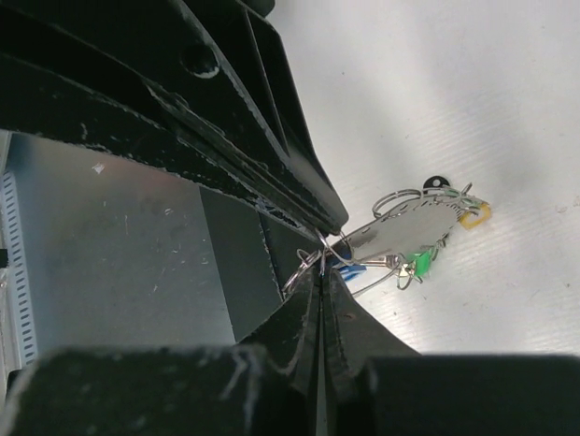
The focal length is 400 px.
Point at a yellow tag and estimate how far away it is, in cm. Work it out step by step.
Position in the image: (474, 222)
Edges: (462, 225), (489, 208)
Apparent size = √((489 − 462)² + (225 − 208)²) = 32 px
True size ≈ 2.4 cm
Distance = focal length × true size ÷ apparent size = 400 × 2.4 ÷ 32 = 30.0 cm
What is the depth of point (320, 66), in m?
0.394
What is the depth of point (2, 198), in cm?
61.3
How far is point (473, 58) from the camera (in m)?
0.332
